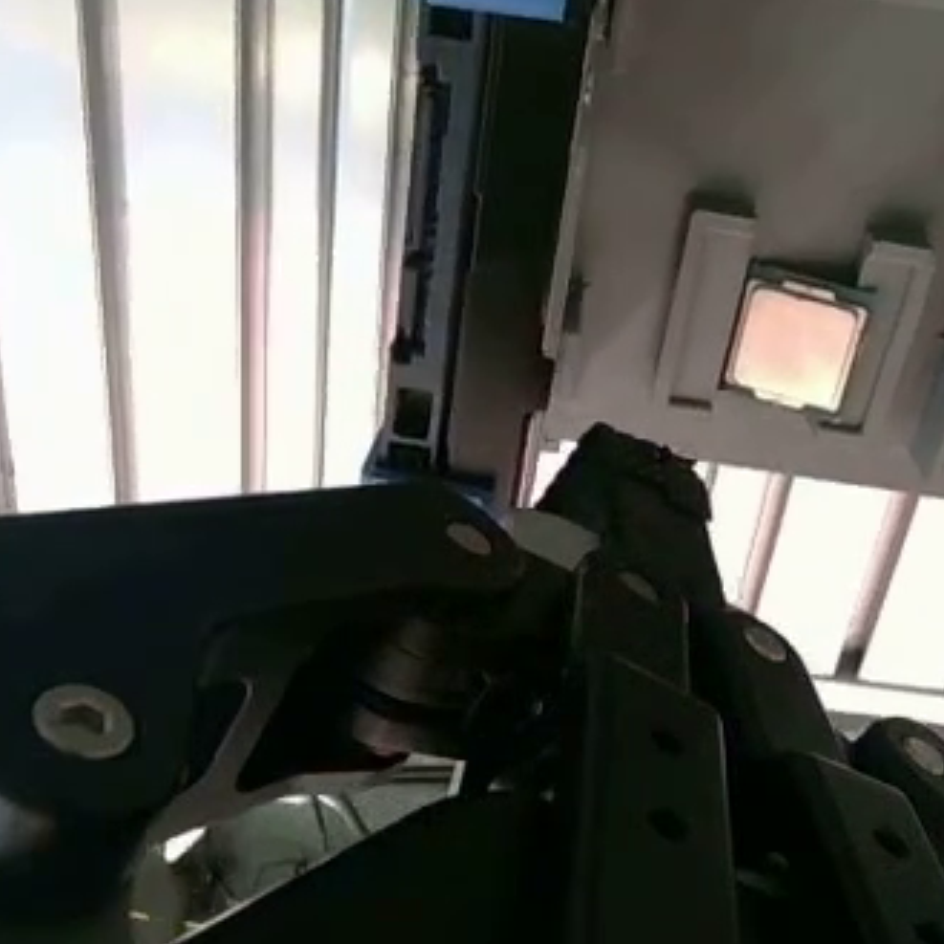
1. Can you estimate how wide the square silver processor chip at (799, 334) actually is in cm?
About 3.2 cm, judging by the image.
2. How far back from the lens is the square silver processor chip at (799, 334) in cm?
30.5 cm.
